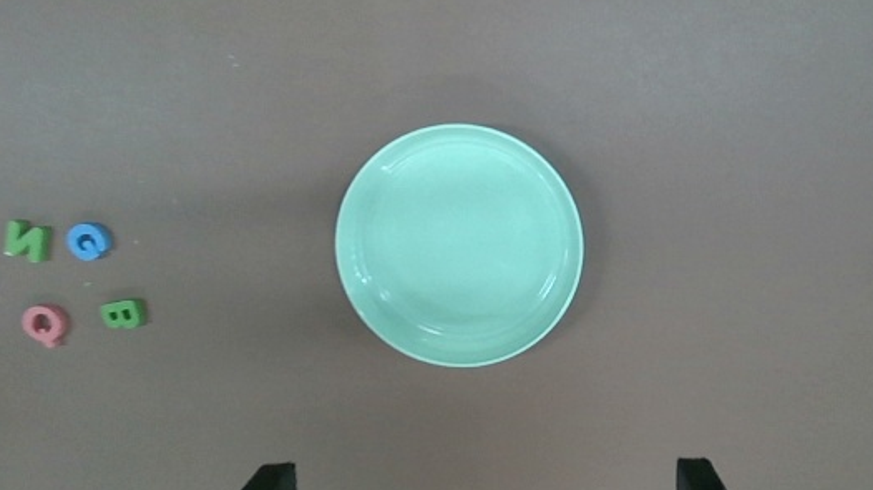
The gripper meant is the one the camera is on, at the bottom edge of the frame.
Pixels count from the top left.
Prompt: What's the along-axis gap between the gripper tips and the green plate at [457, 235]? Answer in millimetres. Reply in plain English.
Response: The forward distance from the fingertips along the gripper's pointing direction to the green plate is 374 millimetres.

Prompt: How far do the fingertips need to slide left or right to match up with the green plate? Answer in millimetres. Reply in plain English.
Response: Centering the tool tip on the green plate calls for a sideways translation of 46 millimetres to the left.

